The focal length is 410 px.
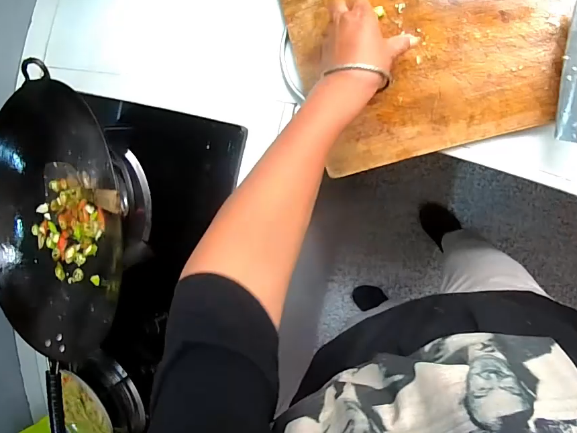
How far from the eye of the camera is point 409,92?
0.449 metres

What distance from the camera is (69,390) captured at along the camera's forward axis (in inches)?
24.89

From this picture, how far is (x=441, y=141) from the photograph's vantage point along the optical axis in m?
0.450

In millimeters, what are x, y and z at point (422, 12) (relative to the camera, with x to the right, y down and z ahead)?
(147, -244, 426)

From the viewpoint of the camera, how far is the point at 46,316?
21.97 inches

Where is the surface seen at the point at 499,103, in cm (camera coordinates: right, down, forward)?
(23.6, -13.4, 41.5)

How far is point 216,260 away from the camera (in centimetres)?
29.7

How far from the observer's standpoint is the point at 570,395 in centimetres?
18.2

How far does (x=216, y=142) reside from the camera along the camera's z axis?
0.568 meters

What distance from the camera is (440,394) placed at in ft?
0.714

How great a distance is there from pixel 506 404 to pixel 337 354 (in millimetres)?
194

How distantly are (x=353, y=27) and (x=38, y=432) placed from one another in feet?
3.427

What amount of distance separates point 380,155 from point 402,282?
93.2cm

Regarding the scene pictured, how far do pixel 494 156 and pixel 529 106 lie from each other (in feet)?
0.246

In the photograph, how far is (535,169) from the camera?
0.422 m

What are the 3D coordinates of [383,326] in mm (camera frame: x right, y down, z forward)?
(87, 103, 370)
